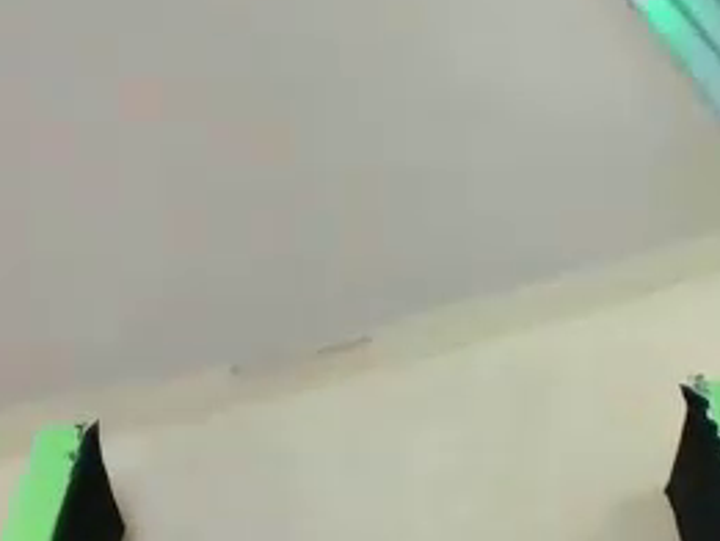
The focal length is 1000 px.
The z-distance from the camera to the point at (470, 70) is 14 in.
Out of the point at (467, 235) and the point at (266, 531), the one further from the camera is the point at (467, 235).
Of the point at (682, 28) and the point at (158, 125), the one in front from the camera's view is the point at (158, 125).
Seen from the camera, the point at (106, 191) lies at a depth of 13 in.
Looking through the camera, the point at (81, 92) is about 15 in away.
